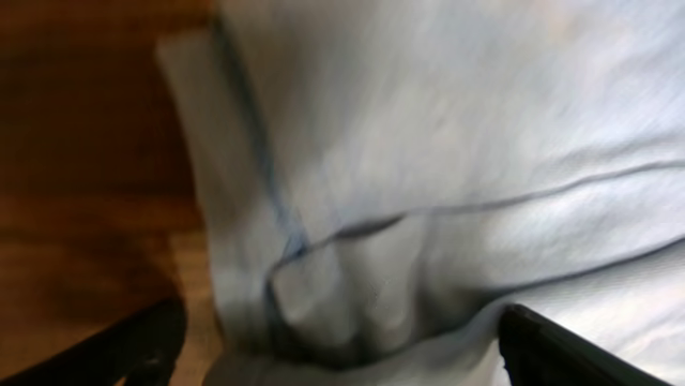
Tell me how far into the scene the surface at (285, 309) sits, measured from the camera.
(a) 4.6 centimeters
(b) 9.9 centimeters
b
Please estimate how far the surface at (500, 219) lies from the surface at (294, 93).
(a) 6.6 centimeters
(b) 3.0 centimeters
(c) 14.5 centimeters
a
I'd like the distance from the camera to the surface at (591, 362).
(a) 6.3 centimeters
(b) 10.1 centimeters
a
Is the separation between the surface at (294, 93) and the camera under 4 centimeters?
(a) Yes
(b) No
b
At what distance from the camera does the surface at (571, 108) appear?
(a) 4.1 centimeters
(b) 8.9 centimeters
b
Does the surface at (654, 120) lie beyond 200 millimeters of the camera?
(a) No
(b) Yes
a
